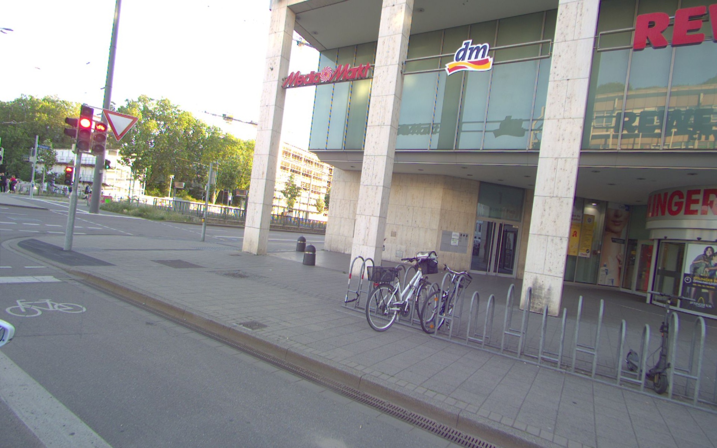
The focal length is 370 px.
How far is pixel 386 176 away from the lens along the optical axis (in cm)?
1140

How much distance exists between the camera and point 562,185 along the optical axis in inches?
345

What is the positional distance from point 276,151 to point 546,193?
380 inches

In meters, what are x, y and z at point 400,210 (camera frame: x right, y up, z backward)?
(1.92, 1.12, -17.70)

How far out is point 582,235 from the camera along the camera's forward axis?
17.9 m

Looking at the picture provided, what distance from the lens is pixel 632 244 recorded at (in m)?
18.3

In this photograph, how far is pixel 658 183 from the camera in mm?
12630

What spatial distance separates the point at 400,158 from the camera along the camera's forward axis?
15.1 m

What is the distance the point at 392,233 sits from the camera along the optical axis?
58.5 ft

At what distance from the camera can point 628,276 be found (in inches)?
726

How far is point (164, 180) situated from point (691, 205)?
8519 centimetres

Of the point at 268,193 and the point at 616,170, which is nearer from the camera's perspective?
the point at 616,170

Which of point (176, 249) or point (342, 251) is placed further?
point (342, 251)

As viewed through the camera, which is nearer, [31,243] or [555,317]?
[555,317]

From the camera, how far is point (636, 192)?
48.1ft

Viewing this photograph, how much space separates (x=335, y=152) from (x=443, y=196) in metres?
5.25

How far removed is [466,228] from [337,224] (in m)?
6.52

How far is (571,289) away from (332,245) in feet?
36.9

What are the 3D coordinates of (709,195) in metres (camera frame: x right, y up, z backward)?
(11.20, 1.20, -11.81)

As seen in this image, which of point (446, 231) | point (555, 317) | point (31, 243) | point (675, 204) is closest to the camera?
point (555, 317)

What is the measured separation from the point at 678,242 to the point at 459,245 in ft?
25.4

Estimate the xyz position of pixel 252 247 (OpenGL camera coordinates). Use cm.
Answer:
(-415, -50, -1418)

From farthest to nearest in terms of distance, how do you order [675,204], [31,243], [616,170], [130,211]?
[130,211], [675,204], [616,170], [31,243]
